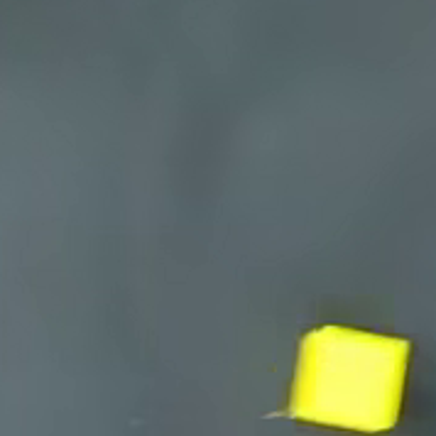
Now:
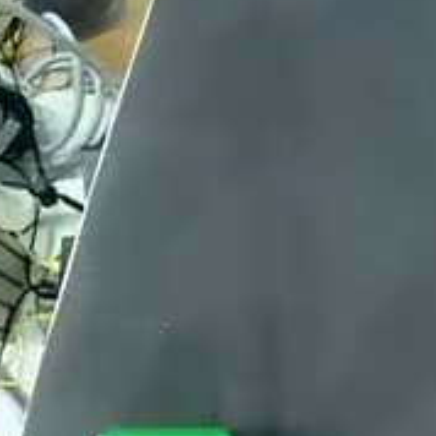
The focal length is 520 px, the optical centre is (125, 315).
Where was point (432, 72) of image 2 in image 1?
[38, 79]
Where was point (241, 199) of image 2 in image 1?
out of view
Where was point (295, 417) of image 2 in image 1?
out of view
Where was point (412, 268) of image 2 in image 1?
[10, 206]
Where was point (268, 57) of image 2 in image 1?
out of view
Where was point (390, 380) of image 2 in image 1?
out of view
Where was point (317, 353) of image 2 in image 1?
out of view
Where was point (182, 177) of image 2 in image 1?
out of view
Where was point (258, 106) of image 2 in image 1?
out of view
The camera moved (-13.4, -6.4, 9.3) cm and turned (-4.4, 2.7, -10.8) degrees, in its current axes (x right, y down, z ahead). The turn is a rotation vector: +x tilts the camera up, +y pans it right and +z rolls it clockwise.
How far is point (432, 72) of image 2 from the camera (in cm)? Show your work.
Match in image 1: (38, 79)
Lens distortion: too large to triangulate
Depth by eye ≈ 13.8 cm
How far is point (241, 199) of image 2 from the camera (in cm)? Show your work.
Match in image 1: out of view, so can't triangulate
Depth by eye ≈ 14.2 cm
